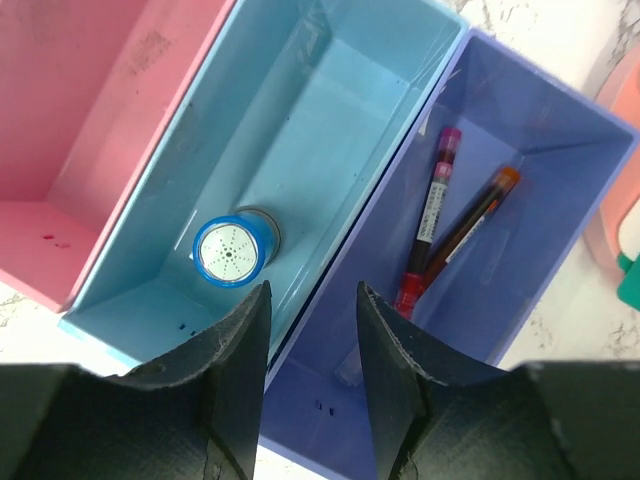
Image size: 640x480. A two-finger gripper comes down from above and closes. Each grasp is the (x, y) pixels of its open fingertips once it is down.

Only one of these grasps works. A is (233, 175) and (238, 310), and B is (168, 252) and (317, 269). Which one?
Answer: A

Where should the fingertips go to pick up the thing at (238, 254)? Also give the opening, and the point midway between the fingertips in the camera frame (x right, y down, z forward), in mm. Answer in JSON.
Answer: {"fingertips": [[222, 296], [257, 186]], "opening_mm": 52, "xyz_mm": [-35, 1, 174]}

